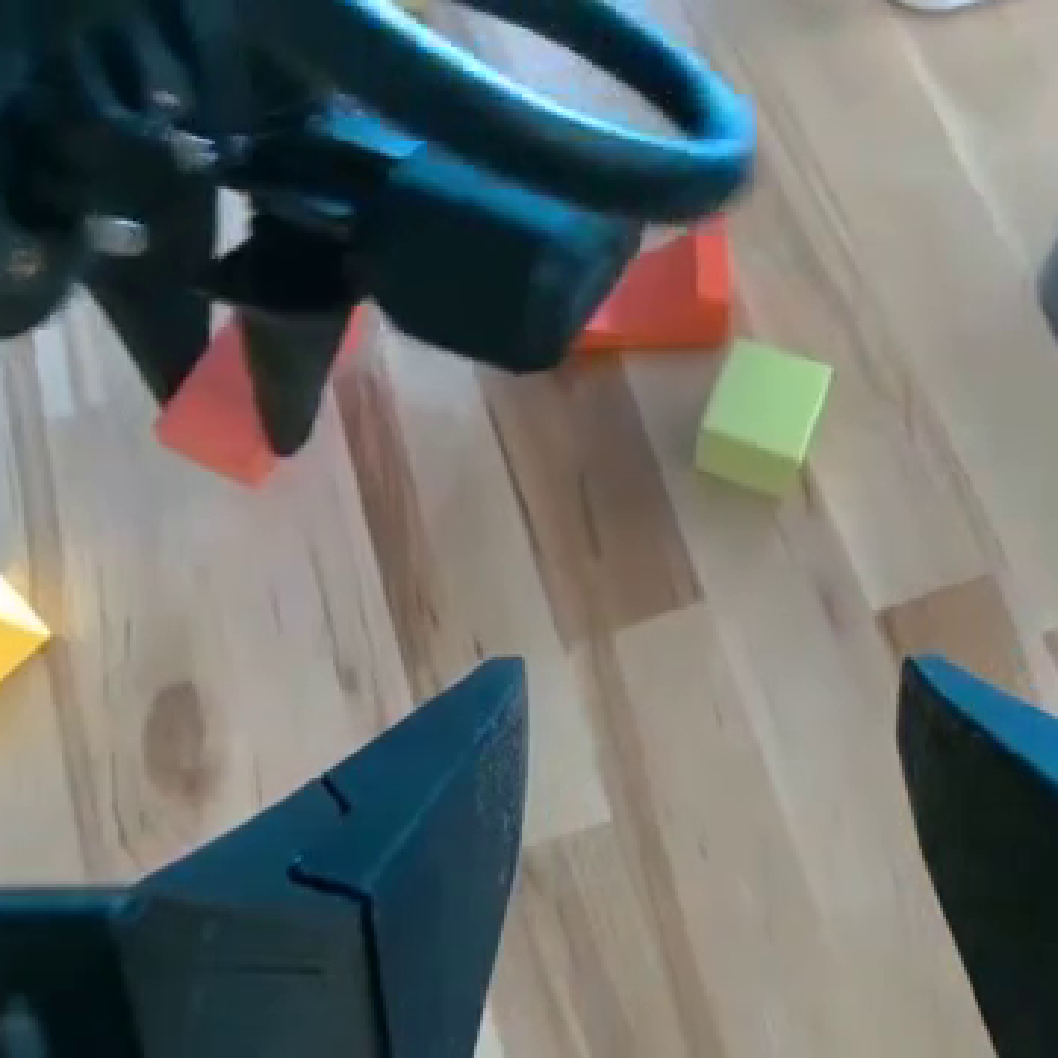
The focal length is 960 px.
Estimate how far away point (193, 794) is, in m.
0.26
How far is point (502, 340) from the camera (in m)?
0.18
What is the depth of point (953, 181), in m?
0.33
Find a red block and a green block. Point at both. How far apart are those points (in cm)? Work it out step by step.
Red block: pixel (664, 310), depth ≈ 29.1 cm
Green block: pixel (770, 387), depth ≈ 26.9 cm
Offset in the image plane ≈ 3.9 cm
Depth offset = 29.1 - 26.9 = 2.2 cm
Total distance = sqrt(offset in the image plane^2 + depth offset^2) = sqrt(3.9^2 + 2.2^2) = 4.5 cm
